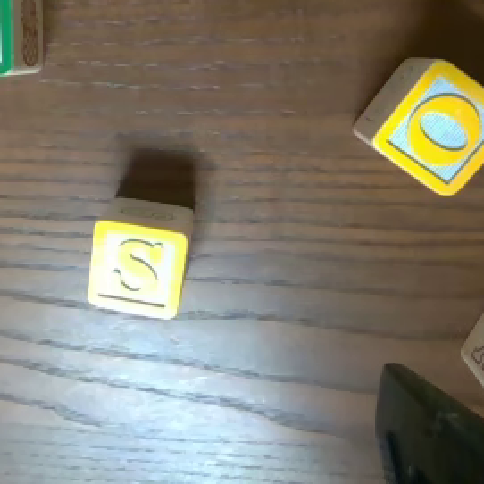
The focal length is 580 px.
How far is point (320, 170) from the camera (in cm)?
20.0
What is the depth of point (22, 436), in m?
0.246
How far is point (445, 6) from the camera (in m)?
0.181
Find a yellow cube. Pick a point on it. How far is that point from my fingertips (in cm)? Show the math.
Where the fingertips would meet: pixel (157, 426), depth: about 9.5 cm
Yellow cube: pixel (436, 124), depth: about 16.2 cm
Ahead = object depth - fingertip depth = 16.2 - 9.5 = 6.7 cm
Right of the fingertips: about 7.8 cm
Down from the fingertips: about -6.0 cm
Total distance = sqrt(ahead^2 + right^2 + down^2) = sqrt(6.7^2 + 7.8^2 + (-6.0)^2) = 11.9 cm
